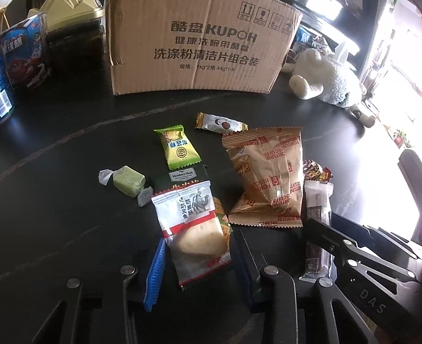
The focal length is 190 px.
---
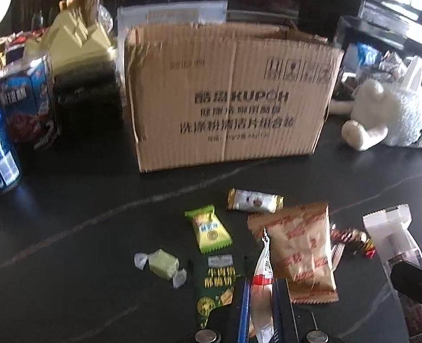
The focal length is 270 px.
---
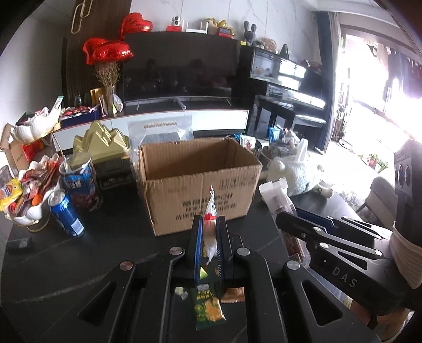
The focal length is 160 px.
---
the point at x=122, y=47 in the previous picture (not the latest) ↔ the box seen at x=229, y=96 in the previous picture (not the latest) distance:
30.7 cm
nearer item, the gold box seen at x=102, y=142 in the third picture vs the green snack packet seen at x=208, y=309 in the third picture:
the green snack packet
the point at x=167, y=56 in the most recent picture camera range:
116.1 cm
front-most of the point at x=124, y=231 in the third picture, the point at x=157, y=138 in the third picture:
the point at x=124, y=231 in the third picture
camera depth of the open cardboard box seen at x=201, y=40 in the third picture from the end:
17.0 cm
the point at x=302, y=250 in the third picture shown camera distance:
12.9 cm
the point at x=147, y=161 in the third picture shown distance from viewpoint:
36.4 cm
